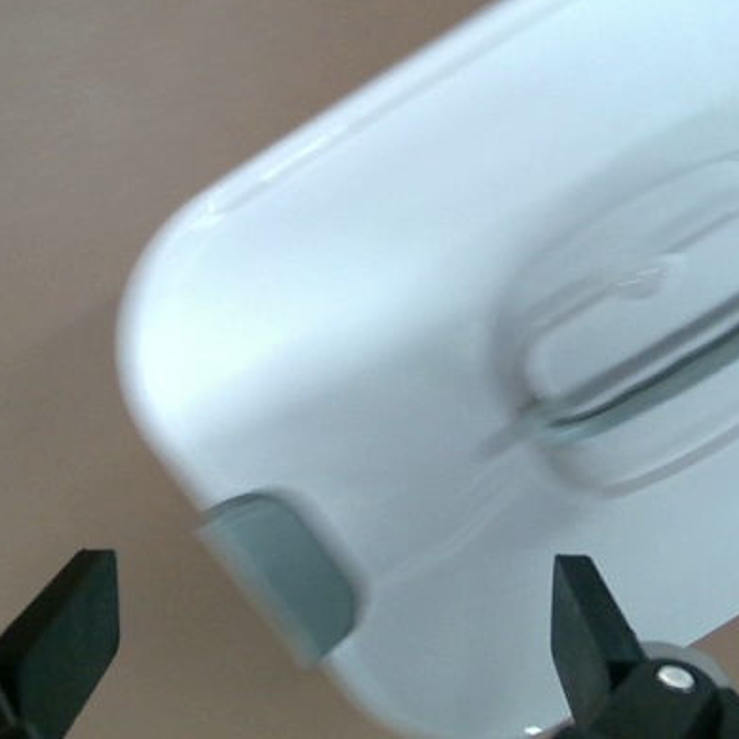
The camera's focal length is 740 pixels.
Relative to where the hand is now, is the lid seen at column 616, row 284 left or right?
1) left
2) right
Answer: 2)
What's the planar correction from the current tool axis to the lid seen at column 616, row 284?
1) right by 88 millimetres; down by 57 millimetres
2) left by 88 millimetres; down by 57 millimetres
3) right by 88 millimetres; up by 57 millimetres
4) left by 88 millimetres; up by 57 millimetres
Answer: 3)
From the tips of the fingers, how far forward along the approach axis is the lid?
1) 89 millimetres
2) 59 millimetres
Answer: 1)
